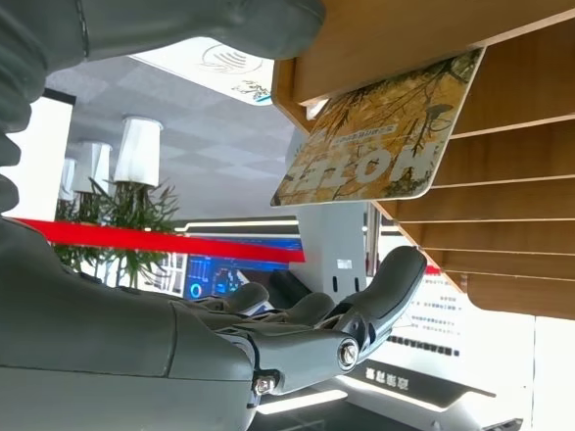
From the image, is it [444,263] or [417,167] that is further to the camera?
[444,263]

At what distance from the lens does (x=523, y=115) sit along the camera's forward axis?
118 millimetres

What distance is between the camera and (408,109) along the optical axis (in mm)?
109

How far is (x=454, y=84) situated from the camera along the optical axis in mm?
102

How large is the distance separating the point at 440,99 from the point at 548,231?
0.356 feet

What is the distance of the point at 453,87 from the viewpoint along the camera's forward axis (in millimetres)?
102

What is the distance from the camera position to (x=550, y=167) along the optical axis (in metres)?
0.134

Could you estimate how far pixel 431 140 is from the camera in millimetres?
95

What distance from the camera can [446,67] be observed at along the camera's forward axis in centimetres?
10.9

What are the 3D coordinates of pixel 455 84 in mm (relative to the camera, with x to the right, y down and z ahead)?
(40, -31, 101)

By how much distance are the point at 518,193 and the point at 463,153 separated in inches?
1.11

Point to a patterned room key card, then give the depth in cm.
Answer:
(374,145), 10.9 cm

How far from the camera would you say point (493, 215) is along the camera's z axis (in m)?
0.168

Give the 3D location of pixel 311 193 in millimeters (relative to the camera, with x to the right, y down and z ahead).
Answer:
(6, -6, 116)

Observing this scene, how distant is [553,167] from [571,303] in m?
0.106
